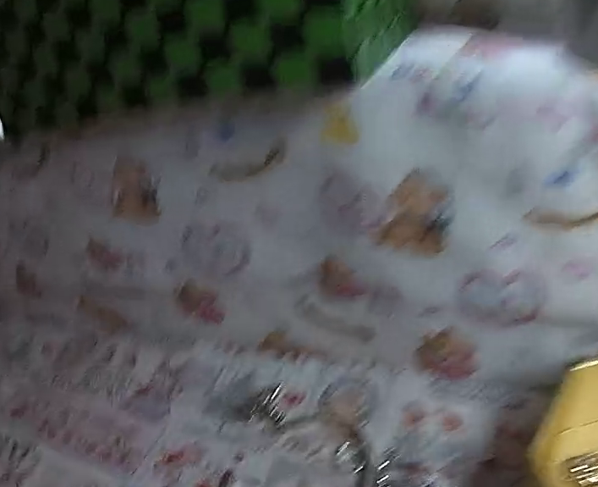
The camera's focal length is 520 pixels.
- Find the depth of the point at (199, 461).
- 8.2 in
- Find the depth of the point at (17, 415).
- 9.7 in
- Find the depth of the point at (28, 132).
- 8.4 in
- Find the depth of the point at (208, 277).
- 10.0 in
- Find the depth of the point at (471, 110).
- 6.6 in
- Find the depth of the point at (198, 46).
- 6.6 in
